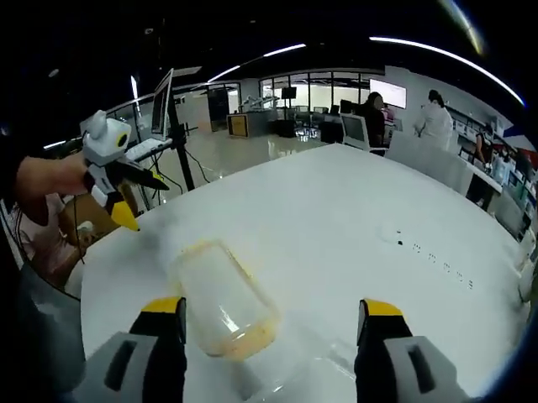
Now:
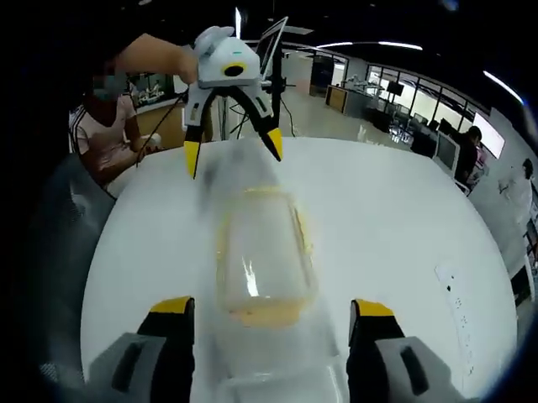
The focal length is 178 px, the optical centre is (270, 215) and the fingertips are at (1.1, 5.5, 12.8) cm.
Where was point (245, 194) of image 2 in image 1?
[183, 254]
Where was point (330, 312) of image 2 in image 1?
[300, 317]
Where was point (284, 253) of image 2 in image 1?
[235, 289]
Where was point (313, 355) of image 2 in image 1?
[305, 353]
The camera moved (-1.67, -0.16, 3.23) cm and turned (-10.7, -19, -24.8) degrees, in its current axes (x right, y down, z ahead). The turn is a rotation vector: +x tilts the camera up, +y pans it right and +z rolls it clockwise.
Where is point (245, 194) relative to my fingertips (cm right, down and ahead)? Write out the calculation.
Match in image 1: (183, 254)
Lens distortion: small
Without the rotation = (183, 254) rotated by (10.7, 19, 24.8) degrees = (246, 195)
Disparity in x = 246 - 245 = 1 px, too small to triangulate
Depth ≈ 29.3 cm
Right of the camera ≈ -4.2 cm
Down from the camera ≈ -3.6 cm
Offset = (right, down, depth) - fingertips = (-4.2, -3.6, 29.3) - (1.1, 5.5, 12.8) = (-5.3, -9.1, 16.5) cm
Would closing now pinch that exact spot? no
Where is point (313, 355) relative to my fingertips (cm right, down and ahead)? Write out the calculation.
Match in image 1: (305, 353)
Lens distortion: too large to triangulate
Depth ≈ 13.4 cm
Right of the camera ≈ 4.3 cm
Down from the camera ≈ 14.1 cm
Offset = (right, down, depth) - fingertips = (4.3, 14.1, 13.4) - (1.1, 5.5, 12.8) = (3.2, 8.6, 0.6) cm
Would closing now pinch that exact spot? no
